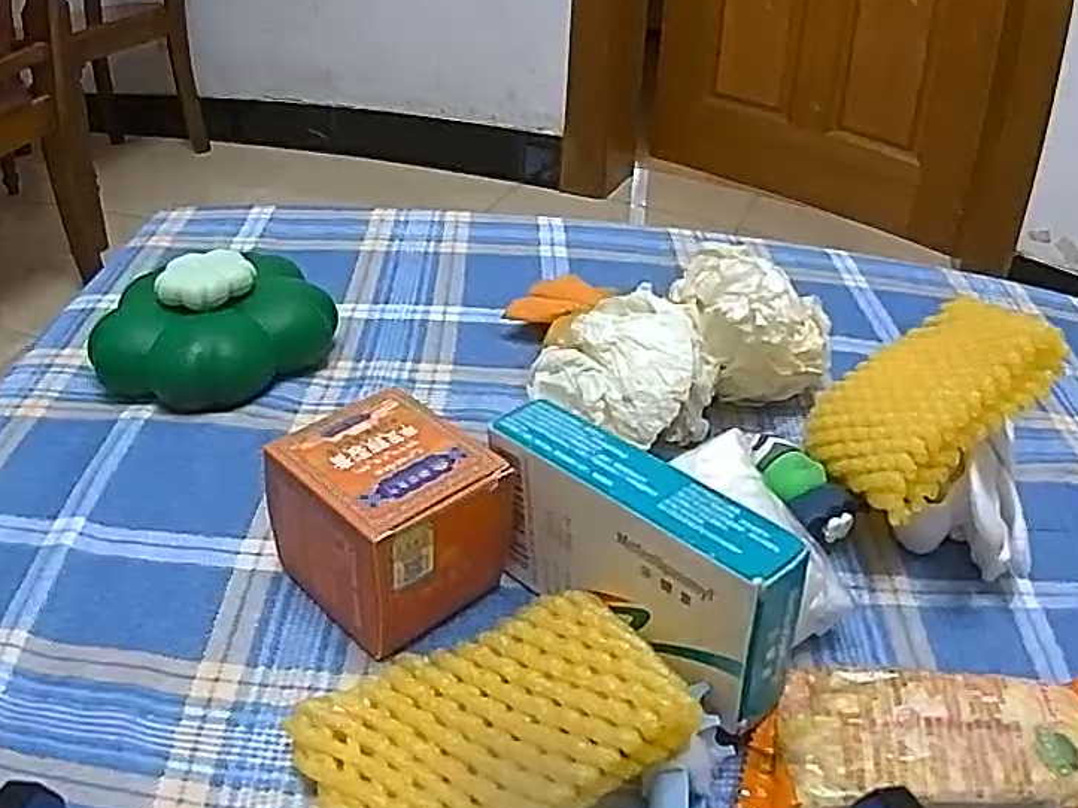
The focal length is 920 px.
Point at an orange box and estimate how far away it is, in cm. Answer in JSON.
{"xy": [388, 506], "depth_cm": 21.6}
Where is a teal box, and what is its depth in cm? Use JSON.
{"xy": [711, 580], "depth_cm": 18.9}
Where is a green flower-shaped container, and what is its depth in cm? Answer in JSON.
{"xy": [215, 358], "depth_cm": 31.1}
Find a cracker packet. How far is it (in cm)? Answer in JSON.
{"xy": [1001, 755], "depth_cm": 18.7}
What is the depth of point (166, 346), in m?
0.313
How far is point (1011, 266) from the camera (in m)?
1.566
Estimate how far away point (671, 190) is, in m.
1.960
